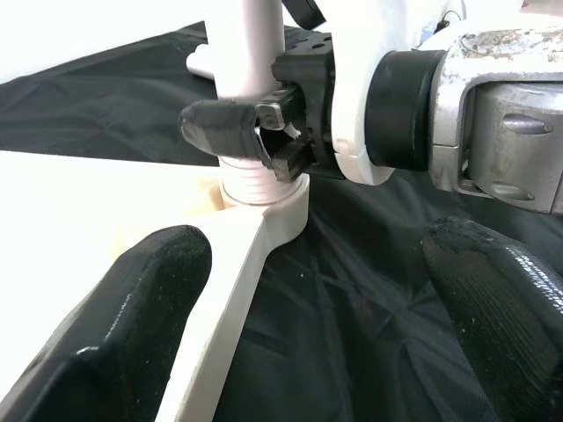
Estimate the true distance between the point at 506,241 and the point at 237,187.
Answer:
About 15.0cm
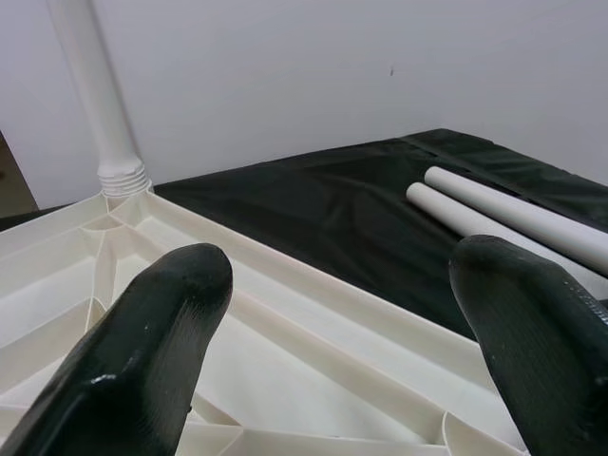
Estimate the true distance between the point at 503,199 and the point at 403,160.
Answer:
About 18.4cm
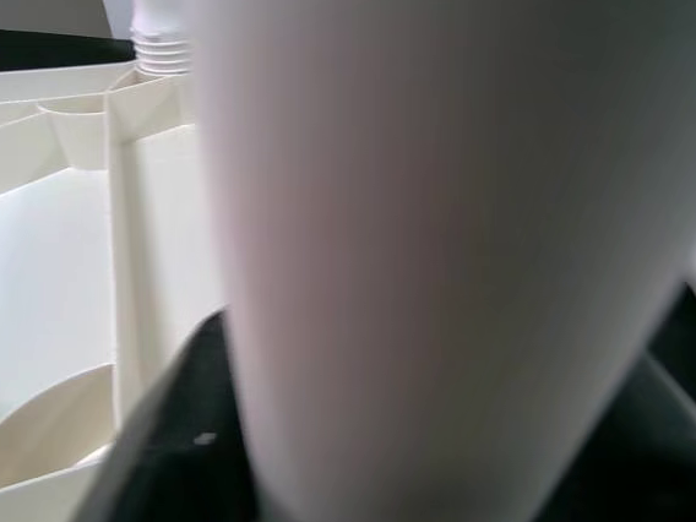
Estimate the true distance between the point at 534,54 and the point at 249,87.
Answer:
About 2.7cm
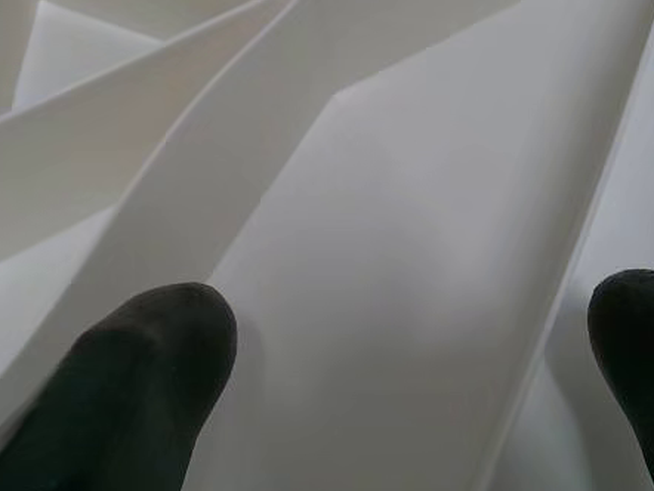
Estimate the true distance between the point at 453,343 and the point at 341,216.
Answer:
About 3.8cm
